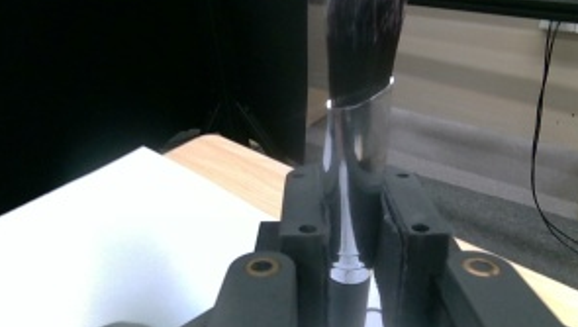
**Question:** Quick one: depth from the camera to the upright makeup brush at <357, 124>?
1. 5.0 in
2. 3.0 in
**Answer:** 2. 3.0 in

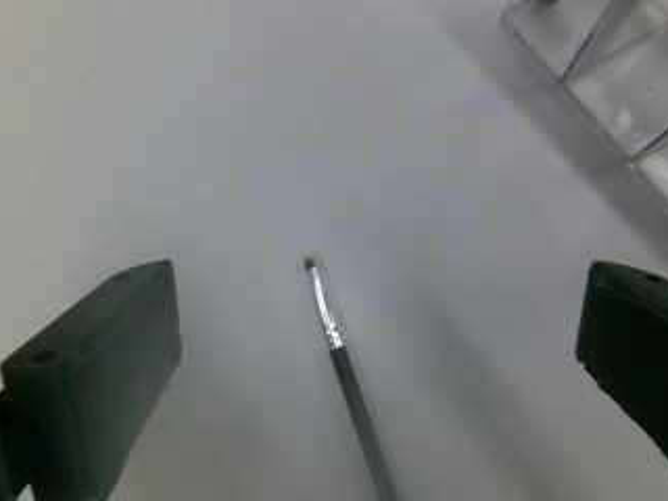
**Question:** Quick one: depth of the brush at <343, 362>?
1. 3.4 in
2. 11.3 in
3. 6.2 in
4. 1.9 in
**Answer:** 3. 6.2 in

